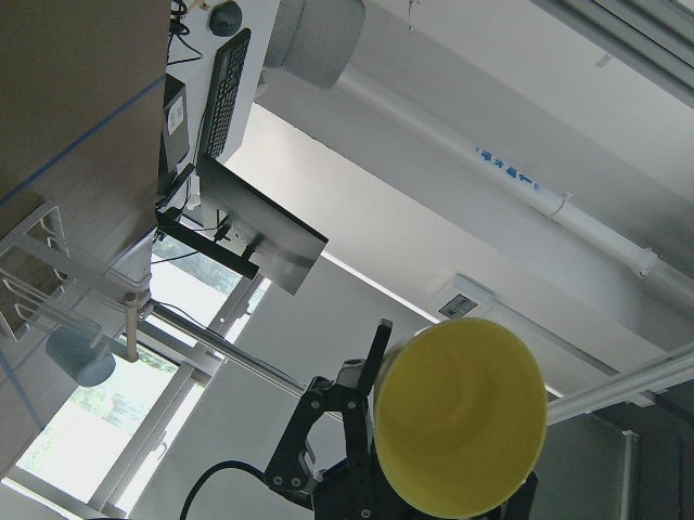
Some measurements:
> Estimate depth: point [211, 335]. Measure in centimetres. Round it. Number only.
137
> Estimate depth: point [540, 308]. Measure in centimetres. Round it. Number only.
263
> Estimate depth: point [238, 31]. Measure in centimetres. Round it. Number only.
120
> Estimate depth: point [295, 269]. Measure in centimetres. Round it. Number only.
127
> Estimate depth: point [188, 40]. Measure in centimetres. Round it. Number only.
101
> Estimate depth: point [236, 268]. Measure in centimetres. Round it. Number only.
125
